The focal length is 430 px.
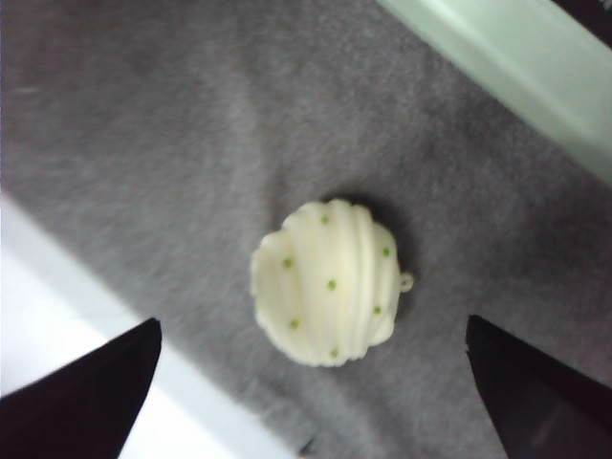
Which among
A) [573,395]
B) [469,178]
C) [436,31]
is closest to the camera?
[573,395]

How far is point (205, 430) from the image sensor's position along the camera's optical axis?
182 millimetres

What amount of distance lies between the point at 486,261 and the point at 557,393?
3.12 inches

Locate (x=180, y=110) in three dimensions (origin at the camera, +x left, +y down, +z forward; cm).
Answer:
(5.2, -4.6, 17.0)

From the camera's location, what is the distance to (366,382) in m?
0.17

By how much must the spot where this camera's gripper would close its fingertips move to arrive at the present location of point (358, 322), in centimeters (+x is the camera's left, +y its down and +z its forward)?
(-1.3, 0.1, 1.5)

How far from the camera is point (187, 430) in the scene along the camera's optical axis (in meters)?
0.18

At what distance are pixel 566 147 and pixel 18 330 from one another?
0.730ft

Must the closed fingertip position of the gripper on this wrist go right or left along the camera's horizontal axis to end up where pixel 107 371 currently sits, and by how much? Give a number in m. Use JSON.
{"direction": "left", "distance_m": 0.046}

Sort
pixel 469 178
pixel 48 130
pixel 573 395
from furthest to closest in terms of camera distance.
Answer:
1. pixel 48 130
2. pixel 469 178
3. pixel 573 395

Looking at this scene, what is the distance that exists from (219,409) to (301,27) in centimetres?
15.5

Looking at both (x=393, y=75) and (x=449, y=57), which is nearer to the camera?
(x=449, y=57)

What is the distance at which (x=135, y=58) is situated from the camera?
171 mm

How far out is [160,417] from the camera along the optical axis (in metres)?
0.18

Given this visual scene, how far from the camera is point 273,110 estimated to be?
164mm

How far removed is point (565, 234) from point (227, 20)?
146mm

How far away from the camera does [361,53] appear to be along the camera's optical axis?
0.515 feet

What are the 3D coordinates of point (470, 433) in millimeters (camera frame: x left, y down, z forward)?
(-59, 78, 164)

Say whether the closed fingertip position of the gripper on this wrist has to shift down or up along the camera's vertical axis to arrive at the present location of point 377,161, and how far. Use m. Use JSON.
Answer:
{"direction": "up", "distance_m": 0.055}

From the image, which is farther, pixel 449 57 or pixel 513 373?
pixel 449 57

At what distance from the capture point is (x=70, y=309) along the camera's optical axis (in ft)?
0.61

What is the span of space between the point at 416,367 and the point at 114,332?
0.13m

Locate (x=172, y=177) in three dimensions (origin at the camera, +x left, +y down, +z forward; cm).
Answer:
(5.7, -2.0, 17.3)

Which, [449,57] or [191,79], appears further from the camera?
[191,79]

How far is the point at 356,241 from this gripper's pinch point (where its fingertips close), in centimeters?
3.4

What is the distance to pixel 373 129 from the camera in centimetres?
15.9

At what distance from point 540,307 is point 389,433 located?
75 mm
